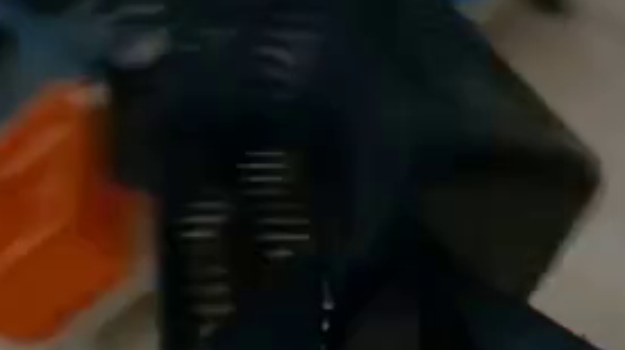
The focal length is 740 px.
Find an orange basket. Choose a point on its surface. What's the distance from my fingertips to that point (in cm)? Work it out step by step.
Where the fingertips would meet: at (382, 289), depth ≈ 11.0 cm
Orange basket: at (32, 173), depth ≈ 53.5 cm
Forward = object depth - fingertip depth = 53.5 - 11.0 = 42.5 cm
Right of the fingertips ≈ -21.5 cm
Down from the fingertips ≈ -1.0 cm
Distance = √(forward² + right² + down²) = √(42.5² + (-21.5)² + (-1.0)²) = 47.6 cm
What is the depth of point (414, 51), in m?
0.113
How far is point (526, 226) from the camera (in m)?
0.104
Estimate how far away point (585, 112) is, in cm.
36.0
